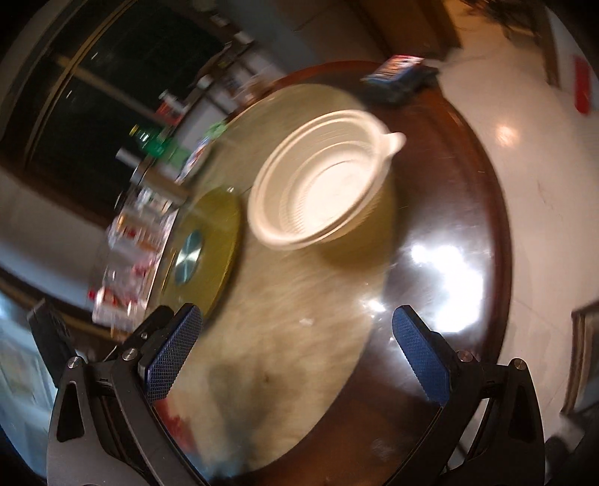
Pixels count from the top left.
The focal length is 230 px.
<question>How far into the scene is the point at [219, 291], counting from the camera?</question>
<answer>13.0 inches</answer>
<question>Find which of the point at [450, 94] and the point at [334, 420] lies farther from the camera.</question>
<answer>the point at [450, 94]</answer>
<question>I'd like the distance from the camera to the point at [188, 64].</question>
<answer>47.9 inches</answer>
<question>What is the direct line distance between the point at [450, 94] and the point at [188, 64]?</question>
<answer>72.9 inches</answer>
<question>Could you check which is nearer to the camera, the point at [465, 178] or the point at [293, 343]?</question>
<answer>the point at [465, 178]</answer>
